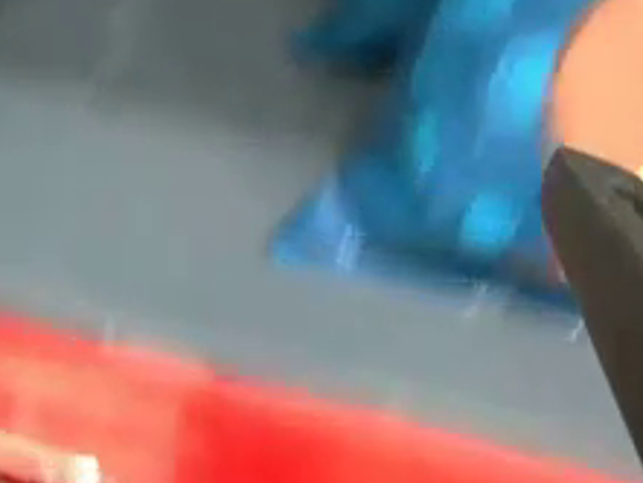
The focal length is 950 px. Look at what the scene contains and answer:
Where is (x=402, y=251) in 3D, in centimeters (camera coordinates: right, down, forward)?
(2.2, 0.3, 29.2)

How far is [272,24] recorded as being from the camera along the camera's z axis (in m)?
0.401

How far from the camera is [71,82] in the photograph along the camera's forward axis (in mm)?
347

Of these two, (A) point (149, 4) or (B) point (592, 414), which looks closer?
(B) point (592, 414)

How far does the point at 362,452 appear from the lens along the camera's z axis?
0.267m

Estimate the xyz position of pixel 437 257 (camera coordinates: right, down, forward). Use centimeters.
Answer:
(3.2, 0.4, 28.8)

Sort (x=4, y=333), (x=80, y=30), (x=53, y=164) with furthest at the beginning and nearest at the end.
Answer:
(x=80, y=30) > (x=53, y=164) > (x=4, y=333)

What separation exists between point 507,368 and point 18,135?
0.576 ft

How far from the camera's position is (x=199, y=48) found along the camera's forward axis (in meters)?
0.380

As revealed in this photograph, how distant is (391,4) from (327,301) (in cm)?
12.3

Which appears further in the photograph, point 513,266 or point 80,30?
point 80,30

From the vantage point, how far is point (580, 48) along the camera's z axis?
0.256 m

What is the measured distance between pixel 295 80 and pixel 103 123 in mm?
80

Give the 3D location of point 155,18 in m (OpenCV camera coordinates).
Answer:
(-0.069, -0.093, 0.389)

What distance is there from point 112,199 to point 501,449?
0.453ft

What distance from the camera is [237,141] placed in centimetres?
33.9

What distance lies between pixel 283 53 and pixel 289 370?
16.0 cm

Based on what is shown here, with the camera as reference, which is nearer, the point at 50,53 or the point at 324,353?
the point at 324,353

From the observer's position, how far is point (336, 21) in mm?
375

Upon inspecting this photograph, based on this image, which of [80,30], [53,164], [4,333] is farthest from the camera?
[80,30]

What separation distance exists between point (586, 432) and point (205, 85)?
0.178 m

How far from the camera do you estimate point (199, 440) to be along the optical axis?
267 mm

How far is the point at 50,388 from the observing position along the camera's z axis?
0.265 m
